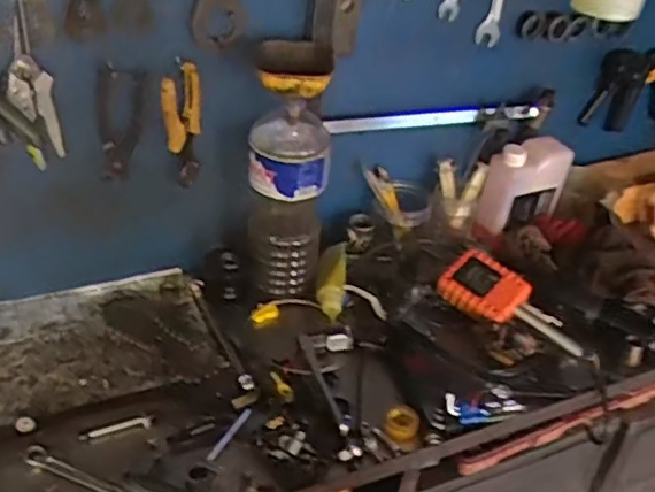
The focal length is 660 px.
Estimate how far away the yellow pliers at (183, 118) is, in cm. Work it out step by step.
Edge pixels: (180, 58), (180, 184)
Real size across the view ≈ 15.5 cm
Size in pixels = 184 − 58 = 126 px
Distance from the camera = focal length × real size ÷ size in pixels = 660 × 15.5 ÷ 126 = 81.2 cm
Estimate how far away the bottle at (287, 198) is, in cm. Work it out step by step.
Edge pixels: (291, 99), (283, 297)
Real size across the view ≈ 26.5 cm
Size in pixels = √((291 − 283)² + (297 − 99)²) = 198 px
Distance from the camera = focal length × real size ÷ size in pixels = 660 × 26.5 ÷ 198 = 88.3 cm
